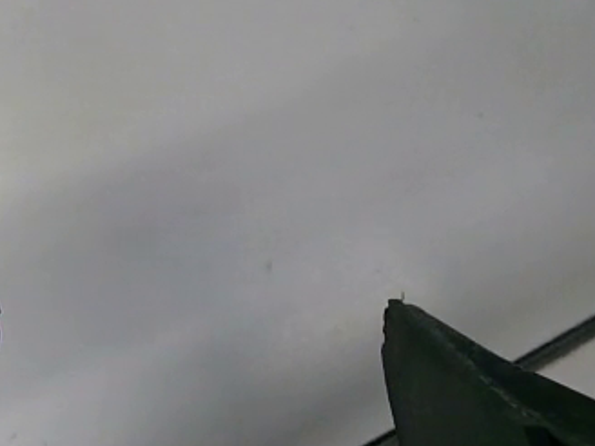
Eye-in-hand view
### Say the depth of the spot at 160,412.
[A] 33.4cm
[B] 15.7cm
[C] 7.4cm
A

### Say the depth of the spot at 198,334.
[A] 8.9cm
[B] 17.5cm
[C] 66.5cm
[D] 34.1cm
D

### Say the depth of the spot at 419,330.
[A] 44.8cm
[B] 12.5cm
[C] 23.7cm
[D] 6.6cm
B

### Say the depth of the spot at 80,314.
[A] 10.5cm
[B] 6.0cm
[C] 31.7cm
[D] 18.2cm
C

